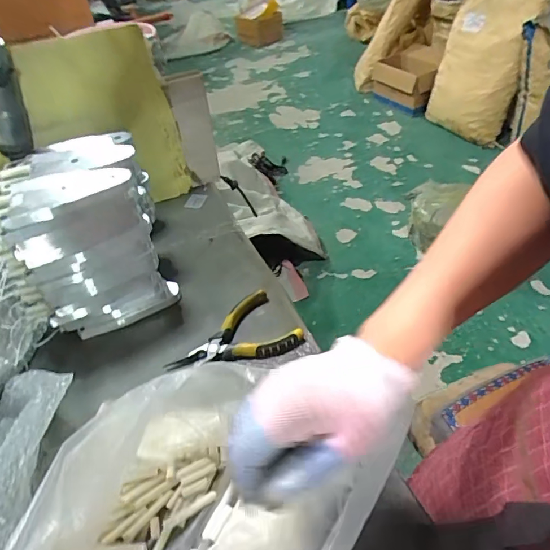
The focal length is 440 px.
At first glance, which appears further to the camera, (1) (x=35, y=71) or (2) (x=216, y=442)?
(1) (x=35, y=71)

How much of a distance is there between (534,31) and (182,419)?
7.611 ft

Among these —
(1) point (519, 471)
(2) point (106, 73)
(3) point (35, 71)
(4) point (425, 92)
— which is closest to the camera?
(1) point (519, 471)

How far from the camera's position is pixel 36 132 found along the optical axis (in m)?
0.61

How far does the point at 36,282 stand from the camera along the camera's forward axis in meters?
0.48

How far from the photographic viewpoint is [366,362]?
0.28 metres

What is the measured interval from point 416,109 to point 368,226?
3.652 feet

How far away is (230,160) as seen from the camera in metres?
1.93

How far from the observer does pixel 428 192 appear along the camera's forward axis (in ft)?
5.63

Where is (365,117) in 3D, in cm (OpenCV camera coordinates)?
(52.1, -91.0, 256.0)

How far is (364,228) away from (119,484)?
1607 mm

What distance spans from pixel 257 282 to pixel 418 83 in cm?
231.6

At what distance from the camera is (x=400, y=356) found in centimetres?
27.9

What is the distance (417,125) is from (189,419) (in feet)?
7.91

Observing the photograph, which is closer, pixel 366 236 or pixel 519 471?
pixel 519 471

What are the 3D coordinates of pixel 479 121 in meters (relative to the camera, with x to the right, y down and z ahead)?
(1.000, -0.752, 2.163)

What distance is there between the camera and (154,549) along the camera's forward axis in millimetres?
365

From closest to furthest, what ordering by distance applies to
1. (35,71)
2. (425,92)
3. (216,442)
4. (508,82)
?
1. (216,442)
2. (35,71)
3. (508,82)
4. (425,92)

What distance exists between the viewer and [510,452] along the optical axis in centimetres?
32.9

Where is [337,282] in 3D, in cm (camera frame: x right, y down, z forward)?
(23.6, 2.6, 165.8)

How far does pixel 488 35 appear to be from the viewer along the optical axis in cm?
208.8

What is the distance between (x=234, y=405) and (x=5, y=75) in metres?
0.49

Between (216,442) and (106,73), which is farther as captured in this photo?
(106,73)
